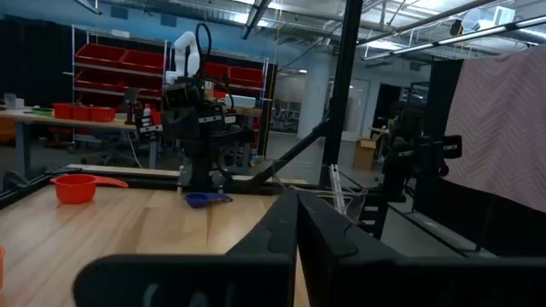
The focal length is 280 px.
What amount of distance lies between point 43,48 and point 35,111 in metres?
1.391

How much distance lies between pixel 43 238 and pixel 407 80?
524.8 centimetres

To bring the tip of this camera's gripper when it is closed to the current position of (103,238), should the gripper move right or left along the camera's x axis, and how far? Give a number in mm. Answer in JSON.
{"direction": "left", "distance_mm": 305}

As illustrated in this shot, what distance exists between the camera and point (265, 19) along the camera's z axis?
15.225 ft

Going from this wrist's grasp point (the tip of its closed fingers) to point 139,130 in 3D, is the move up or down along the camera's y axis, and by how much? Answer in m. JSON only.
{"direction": "up", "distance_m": 0.074}

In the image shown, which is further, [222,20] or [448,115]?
[222,20]

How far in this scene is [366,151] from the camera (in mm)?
4317

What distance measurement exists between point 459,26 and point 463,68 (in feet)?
6.350

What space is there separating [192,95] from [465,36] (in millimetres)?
4782

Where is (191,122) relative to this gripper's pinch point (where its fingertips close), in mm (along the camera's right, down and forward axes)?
(-181, -88, 457)

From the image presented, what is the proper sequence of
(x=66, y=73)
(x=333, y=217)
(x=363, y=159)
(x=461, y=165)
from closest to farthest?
(x=333, y=217), (x=461, y=165), (x=66, y=73), (x=363, y=159)

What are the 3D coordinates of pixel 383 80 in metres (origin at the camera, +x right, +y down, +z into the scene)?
(1.844, -1.285, 4.678)

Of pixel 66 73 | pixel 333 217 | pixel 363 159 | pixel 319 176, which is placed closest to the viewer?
pixel 333 217

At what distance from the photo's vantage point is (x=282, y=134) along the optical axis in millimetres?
4773

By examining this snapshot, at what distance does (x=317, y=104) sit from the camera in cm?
487.6

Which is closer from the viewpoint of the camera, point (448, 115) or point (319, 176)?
point (319, 176)

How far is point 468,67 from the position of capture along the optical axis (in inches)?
103.58

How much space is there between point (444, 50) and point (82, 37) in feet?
18.181

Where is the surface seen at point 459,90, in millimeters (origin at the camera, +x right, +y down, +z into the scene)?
(1831, -649, 2717)

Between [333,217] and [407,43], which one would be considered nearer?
[333,217]

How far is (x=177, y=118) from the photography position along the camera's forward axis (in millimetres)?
543

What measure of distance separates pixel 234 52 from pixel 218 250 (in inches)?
181.65

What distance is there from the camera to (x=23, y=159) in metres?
2.742

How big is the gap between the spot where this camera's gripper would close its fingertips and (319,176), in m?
0.755

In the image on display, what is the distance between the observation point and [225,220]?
60.5 cm

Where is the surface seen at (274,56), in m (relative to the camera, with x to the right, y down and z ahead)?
(-0.012, -1.692, 4.695)

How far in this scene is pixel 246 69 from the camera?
14.054 feet
